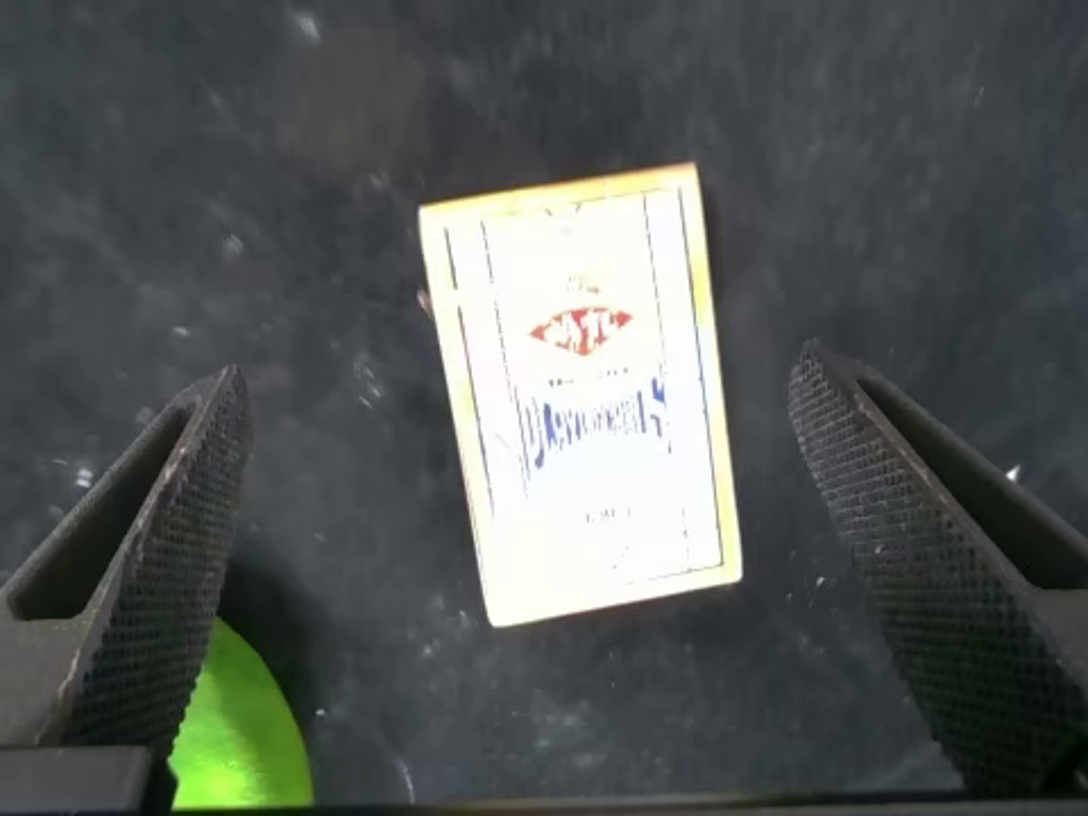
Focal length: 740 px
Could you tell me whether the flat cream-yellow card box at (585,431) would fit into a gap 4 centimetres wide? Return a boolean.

False

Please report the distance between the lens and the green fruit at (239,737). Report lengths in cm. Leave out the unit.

14.5

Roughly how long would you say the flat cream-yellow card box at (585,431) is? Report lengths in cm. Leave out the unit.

9.8

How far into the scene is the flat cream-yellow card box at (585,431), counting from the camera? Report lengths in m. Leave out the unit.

0.167

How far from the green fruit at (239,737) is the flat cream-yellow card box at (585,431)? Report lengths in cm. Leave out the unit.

9.7

